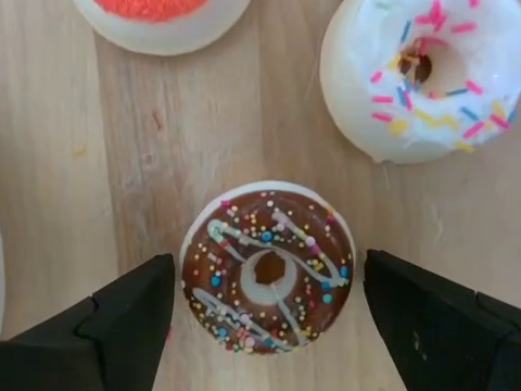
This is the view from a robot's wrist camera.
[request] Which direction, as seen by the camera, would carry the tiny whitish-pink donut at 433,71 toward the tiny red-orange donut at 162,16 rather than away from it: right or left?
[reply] left
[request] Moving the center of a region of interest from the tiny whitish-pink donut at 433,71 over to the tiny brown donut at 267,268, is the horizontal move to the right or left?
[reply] left
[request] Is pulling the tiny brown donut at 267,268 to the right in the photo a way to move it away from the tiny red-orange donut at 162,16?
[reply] yes
